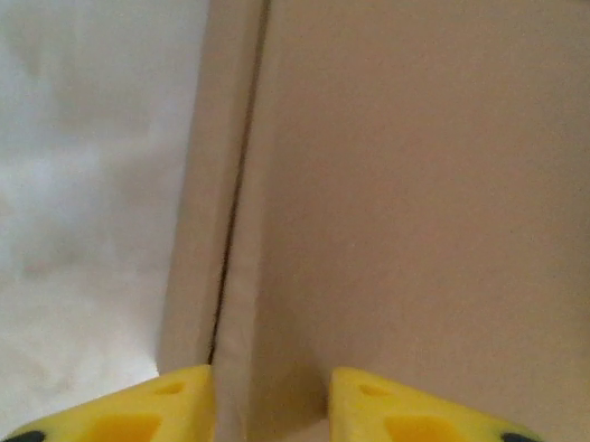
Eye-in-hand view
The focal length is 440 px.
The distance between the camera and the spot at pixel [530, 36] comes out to 0.150 meters.
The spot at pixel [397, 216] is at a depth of 0.118 meters.
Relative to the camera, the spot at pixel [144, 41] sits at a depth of 0.145 meters.
